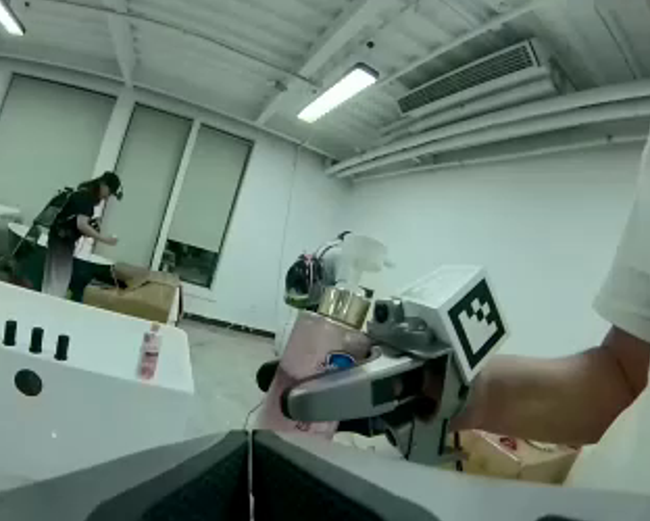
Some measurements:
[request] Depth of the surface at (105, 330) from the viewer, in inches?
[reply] ~48.0 in
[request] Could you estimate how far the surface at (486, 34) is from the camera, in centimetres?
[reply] ~179.0 cm
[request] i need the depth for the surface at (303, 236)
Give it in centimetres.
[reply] ~431.7 cm
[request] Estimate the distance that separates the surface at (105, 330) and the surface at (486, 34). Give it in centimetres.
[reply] ~281.4 cm
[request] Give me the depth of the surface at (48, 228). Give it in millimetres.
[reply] ~1874 mm
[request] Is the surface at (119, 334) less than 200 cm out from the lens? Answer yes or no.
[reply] yes
